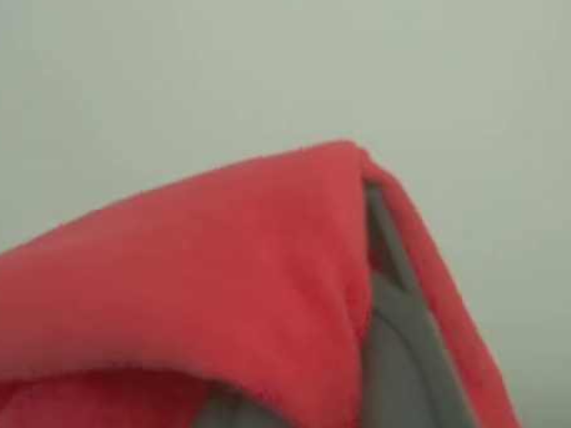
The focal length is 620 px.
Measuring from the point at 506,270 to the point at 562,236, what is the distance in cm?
8.9

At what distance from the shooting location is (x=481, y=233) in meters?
0.83

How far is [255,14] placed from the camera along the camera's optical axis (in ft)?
2.29

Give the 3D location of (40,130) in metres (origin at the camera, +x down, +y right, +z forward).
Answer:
(-0.098, -0.285, 0.724)

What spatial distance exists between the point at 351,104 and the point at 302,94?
0.06 metres

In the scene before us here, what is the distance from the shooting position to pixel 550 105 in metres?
0.77

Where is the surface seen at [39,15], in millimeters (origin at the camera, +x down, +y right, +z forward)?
(-220, -272, 678)

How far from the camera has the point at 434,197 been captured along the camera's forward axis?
0.80 metres

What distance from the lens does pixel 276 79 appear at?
2.392ft

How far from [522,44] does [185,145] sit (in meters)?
0.43

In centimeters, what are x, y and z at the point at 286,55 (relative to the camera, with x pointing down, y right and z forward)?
(-18.7, 0.2, 72.0)

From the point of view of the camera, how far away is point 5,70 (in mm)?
696

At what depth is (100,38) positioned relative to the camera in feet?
2.27

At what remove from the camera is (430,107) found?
760 millimetres

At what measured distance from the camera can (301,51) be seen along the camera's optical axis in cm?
72.0
